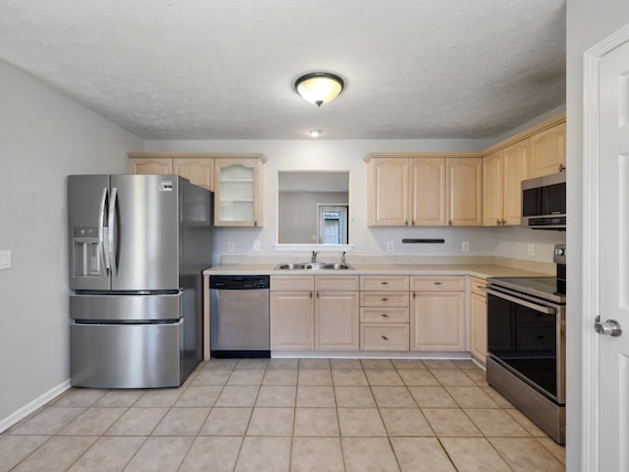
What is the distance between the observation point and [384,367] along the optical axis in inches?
121

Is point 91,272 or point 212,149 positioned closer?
point 91,272

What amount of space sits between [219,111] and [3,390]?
257 centimetres

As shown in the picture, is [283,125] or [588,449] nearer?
[588,449]

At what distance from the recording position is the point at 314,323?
3.19 meters

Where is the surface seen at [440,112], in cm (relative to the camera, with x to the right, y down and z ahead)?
(116, -114, 297)

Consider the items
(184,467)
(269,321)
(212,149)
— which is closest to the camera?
(184,467)

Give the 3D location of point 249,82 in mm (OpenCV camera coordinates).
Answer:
(-484, -1137, 2356)

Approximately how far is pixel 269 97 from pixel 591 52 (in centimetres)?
202

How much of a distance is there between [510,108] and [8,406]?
446cm

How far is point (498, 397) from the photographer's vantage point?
2.50 metres

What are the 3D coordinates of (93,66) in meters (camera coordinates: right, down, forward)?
(-1.50, -1.14, 2.13)

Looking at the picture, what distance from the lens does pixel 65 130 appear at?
2.56 metres

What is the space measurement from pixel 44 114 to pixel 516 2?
3.12 meters

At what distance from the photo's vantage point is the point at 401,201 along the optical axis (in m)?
3.51

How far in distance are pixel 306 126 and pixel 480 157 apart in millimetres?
1902

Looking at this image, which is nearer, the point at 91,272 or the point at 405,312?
the point at 91,272

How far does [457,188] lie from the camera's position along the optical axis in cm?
350

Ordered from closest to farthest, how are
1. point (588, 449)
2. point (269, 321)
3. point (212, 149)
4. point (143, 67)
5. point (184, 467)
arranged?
point (588, 449)
point (184, 467)
point (143, 67)
point (269, 321)
point (212, 149)

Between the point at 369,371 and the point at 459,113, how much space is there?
2536 millimetres

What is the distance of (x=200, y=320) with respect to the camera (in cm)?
310

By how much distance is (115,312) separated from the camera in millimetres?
2530

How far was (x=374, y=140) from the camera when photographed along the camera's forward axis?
3.81m
